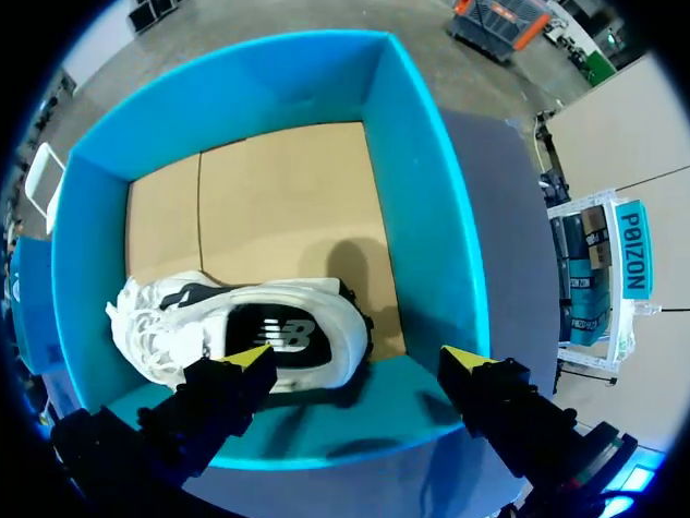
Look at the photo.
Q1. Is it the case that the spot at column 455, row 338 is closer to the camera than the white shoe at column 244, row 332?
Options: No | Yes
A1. Yes

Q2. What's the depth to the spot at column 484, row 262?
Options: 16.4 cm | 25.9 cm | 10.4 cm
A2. 25.9 cm

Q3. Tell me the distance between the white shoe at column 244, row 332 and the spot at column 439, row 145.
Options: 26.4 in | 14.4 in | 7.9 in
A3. 7.9 in

